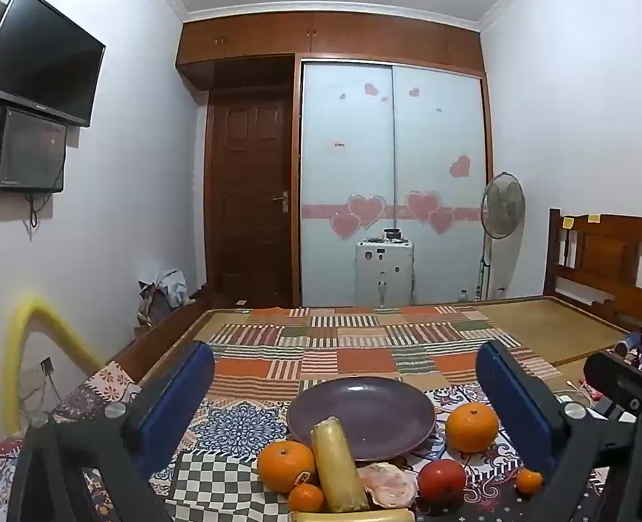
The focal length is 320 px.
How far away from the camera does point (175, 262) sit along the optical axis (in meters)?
2.423

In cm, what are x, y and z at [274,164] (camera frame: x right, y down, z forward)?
(-43.0, -87.4, 279.2)

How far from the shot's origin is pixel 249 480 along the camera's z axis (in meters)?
0.276

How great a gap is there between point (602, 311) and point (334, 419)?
152.9 centimetres

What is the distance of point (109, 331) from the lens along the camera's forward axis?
143.2cm

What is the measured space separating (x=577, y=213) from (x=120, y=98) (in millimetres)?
2668

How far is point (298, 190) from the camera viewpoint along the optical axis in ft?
7.260

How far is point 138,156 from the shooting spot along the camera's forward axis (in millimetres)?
1736

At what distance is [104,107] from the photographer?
126.9 centimetres

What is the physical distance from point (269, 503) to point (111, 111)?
192.4 centimetres

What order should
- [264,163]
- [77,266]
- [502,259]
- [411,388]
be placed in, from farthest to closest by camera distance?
[264,163] > [502,259] > [77,266] > [411,388]

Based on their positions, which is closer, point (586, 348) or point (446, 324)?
point (586, 348)

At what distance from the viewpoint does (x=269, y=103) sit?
2.714 meters

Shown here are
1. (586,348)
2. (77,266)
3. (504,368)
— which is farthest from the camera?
(77,266)

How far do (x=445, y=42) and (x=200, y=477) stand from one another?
115.62 inches

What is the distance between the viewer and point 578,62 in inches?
39.36

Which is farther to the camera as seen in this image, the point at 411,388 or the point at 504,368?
the point at 411,388

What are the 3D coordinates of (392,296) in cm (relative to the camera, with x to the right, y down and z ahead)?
(44.7, 22.7, 195.6)

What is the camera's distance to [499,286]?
6.911 feet

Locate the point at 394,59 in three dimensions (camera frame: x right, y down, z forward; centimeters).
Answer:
(54.3, -156.8, 205.3)

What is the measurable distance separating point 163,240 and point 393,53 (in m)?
2.292

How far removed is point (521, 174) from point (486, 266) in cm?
71.0

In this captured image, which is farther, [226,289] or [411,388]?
[226,289]
